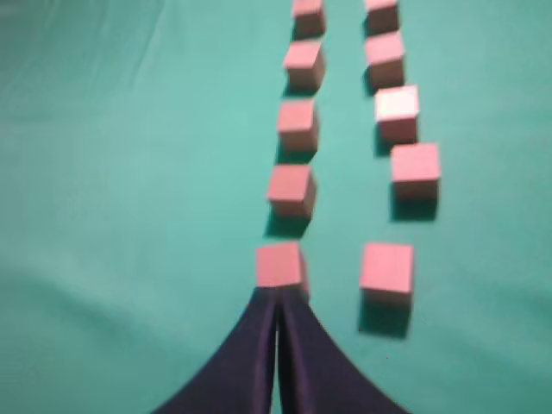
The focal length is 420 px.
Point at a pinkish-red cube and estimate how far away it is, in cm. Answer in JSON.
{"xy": [297, 120], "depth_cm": 35.3}
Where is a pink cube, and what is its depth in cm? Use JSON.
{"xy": [415, 163], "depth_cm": 29.6}
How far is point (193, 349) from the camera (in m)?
0.293
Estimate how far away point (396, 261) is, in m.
0.260
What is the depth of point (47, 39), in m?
0.620
